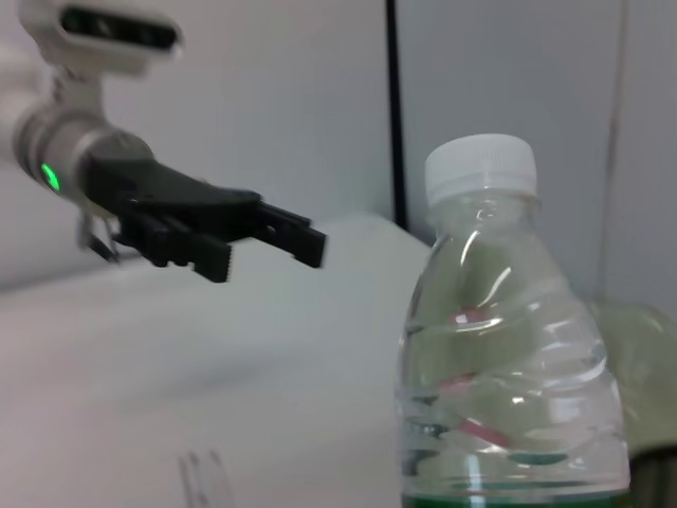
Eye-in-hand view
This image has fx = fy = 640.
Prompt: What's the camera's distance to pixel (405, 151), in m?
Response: Around 0.915 m

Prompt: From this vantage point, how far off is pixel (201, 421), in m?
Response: Around 0.540 m

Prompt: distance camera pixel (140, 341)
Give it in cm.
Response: Around 66.8 cm

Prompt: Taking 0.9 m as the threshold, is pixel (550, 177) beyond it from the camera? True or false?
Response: False

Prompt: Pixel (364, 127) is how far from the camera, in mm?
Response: Around 907 mm

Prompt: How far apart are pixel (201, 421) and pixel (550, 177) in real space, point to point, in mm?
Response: Around 397 mm

